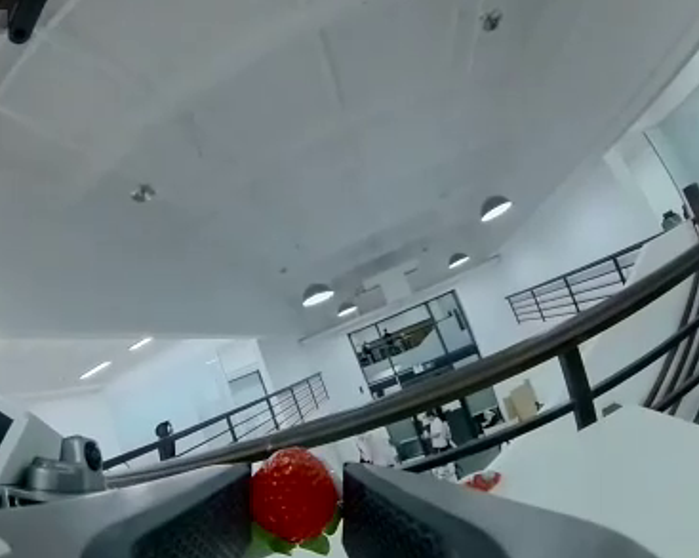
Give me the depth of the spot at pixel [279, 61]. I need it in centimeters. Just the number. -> 224
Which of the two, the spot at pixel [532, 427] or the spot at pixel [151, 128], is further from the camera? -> spot at pixel [151, 128]
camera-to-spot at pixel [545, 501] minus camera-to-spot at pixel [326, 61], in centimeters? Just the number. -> -205
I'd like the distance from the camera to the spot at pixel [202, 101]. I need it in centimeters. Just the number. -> 216
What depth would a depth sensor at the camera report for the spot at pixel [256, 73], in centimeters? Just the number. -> 222
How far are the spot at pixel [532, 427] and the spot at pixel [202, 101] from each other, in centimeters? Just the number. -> 304
